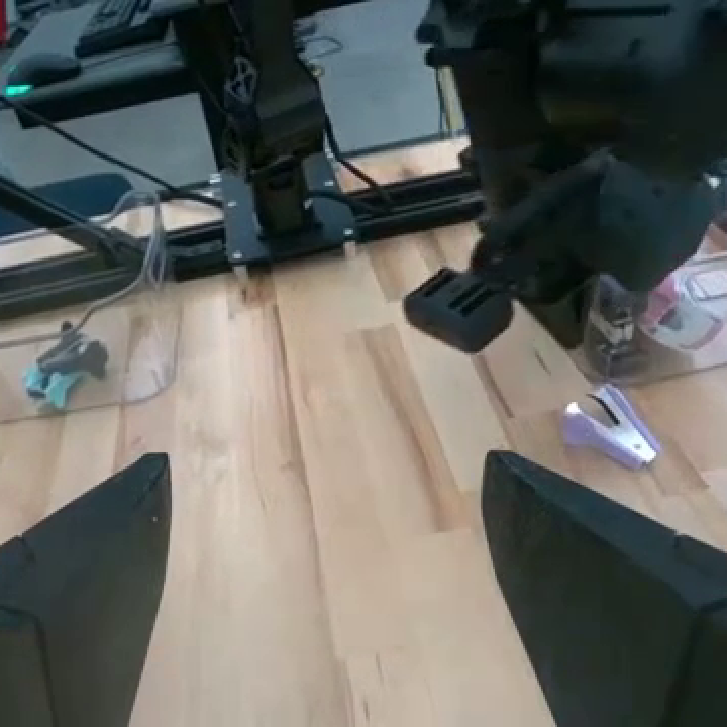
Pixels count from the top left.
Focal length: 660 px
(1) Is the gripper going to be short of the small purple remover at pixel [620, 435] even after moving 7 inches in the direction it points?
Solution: Yep.
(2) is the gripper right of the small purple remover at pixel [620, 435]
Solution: Nope.
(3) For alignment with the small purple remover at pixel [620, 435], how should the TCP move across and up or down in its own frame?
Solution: Right: 8.1 inches and down: 4.9 inches.
